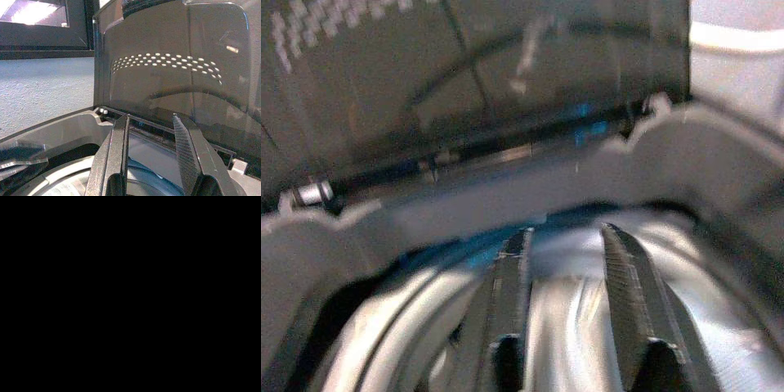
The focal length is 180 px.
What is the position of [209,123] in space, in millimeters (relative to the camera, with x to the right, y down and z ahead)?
(126, 40, 273)

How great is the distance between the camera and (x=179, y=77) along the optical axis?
305 millimetres

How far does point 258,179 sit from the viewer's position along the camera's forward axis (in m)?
0.21

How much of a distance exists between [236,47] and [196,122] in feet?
0.43

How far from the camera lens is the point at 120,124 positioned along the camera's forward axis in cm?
9.0

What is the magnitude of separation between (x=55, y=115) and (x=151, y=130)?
0.38m

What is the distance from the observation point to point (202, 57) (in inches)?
10.45

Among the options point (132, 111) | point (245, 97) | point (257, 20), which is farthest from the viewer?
point (132, 111)

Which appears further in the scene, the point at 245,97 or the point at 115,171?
the point at 245,97

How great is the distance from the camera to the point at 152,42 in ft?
1.09

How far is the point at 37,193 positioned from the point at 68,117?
182 mm

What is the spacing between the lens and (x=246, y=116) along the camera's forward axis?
9.05 inches

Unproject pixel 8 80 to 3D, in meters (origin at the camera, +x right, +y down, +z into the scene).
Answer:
(-0.337, -0.048, 0.484)

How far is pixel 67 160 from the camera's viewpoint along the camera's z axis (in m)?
0.46

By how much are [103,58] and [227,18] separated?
12.08 inches

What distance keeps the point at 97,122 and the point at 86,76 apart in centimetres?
24.5

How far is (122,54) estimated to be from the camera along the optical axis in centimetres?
40.6

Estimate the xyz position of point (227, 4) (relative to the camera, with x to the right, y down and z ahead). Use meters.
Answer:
(0.128, -0.124, 0.227)

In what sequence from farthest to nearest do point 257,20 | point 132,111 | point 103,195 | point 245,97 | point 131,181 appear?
point 131,181 → point 132,111 → point 245,97 → point 257,20 → point 103,195

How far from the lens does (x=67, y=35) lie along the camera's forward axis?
0.59 m

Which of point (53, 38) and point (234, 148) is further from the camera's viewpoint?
point (53, 38)

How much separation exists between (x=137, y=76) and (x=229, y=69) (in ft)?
0.62

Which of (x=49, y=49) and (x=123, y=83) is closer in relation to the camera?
(x=123, y=83)
